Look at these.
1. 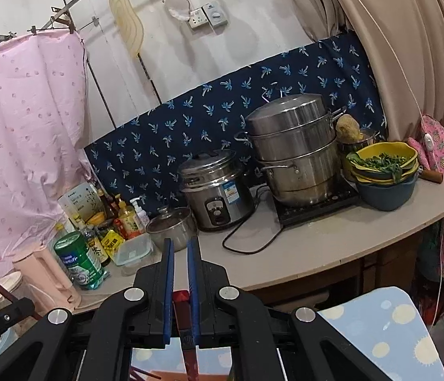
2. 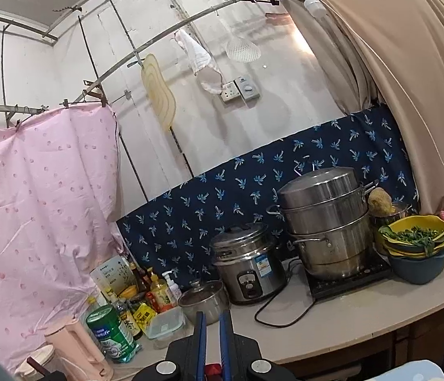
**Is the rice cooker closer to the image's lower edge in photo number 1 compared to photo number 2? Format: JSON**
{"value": "no"}

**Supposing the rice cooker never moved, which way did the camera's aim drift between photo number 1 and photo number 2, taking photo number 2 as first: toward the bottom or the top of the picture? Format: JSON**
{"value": "the bottom"}

